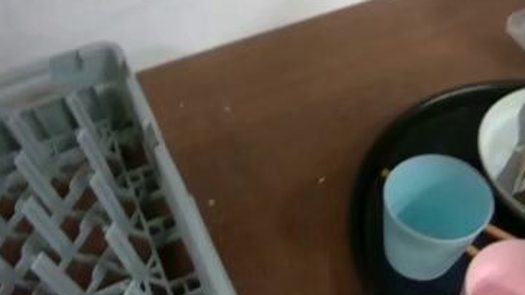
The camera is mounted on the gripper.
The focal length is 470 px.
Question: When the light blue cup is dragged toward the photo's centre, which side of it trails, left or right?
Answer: Right.

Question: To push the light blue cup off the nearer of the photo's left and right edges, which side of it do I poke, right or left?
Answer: Left.

